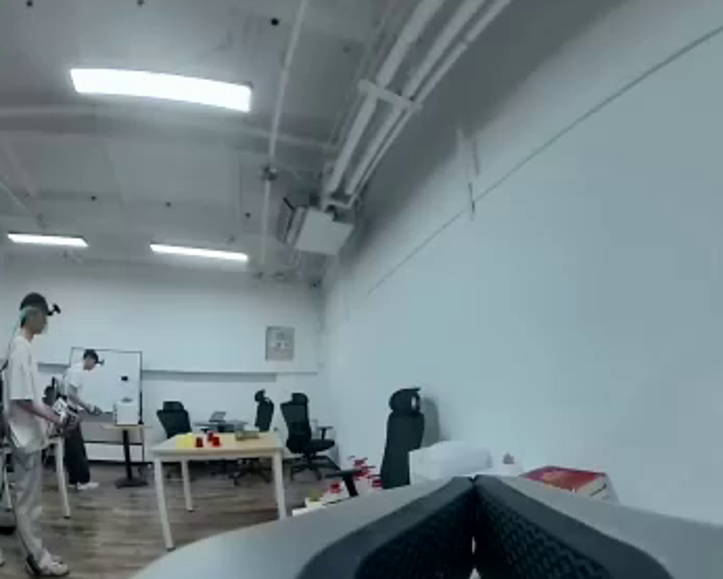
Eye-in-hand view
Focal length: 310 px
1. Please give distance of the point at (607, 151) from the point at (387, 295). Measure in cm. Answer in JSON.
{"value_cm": 214.9}
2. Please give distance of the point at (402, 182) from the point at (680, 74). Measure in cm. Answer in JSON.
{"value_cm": 233.9}
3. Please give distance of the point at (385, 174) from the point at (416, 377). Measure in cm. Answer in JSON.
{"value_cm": 218.1}
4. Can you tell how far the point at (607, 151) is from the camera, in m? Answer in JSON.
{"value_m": 0.893}
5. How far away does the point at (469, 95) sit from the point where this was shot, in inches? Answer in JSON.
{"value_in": 76.0}
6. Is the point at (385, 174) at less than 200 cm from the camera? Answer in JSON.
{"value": false}
